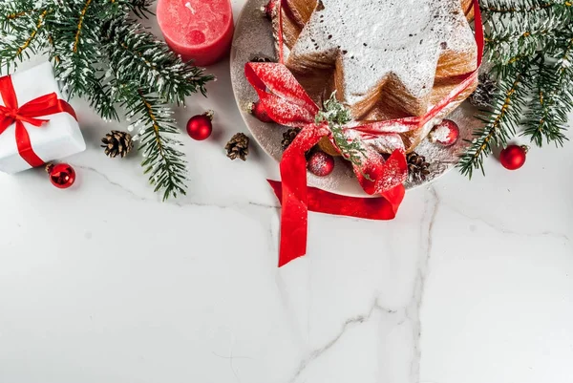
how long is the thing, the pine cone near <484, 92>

3.3 centimeters

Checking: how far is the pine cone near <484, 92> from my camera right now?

88.8 centimeters

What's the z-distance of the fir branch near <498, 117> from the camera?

87.8 centimeters

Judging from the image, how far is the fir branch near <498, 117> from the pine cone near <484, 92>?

3.1 centimeters

